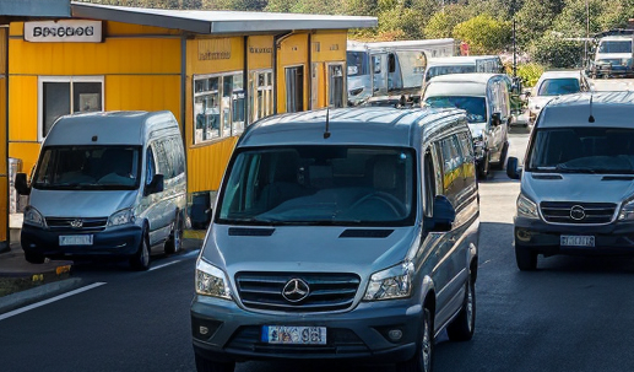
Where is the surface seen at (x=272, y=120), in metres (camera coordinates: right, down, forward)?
(-0.41, -0.60, 11.76)

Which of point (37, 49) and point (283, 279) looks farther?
point (37, 49)

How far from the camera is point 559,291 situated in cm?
1582

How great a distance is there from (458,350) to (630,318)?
281 centimetres

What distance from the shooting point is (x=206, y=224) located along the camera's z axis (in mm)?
11049

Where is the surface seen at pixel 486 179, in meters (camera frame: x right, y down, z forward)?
(4.29, -0.16, 32.29)

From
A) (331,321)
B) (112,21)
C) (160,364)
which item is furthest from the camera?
(112,21)

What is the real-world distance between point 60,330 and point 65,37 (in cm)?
1160

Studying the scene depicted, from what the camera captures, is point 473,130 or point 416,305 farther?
point 473,130

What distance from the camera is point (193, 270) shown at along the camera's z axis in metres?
18.2

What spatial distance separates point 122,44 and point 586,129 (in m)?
9.67

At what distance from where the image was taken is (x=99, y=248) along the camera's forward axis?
1739 centimetres

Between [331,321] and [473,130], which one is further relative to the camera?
[473,130]

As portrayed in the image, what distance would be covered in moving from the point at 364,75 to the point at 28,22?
87.3 feet

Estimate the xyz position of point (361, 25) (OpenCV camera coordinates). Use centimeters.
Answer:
(124, -449, 3539)

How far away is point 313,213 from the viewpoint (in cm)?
1063

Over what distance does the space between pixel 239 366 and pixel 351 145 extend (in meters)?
2.19

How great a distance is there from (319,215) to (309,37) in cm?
2334

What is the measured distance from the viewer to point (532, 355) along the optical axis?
11786mm

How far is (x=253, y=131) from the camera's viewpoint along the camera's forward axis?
1134cm

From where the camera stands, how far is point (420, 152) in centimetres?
1098

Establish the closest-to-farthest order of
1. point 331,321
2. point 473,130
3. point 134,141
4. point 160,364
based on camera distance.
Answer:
point 331,321 → point 160,364 → point 134,141 → point 473,130

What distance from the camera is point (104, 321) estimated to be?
13.9 m
